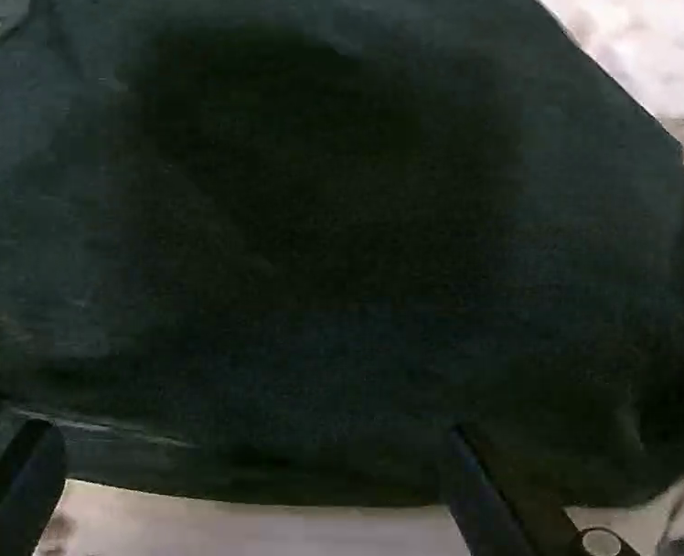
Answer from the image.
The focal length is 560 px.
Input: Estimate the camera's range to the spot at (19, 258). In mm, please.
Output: 152 millimetres
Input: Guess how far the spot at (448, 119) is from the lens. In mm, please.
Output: 198 millimetres
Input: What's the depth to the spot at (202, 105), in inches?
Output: 6.8 inches
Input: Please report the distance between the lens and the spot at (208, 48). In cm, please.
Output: 17.2 centimetres
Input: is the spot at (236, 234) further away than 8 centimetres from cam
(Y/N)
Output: Y
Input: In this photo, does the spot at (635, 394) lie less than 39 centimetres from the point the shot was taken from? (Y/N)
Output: Y
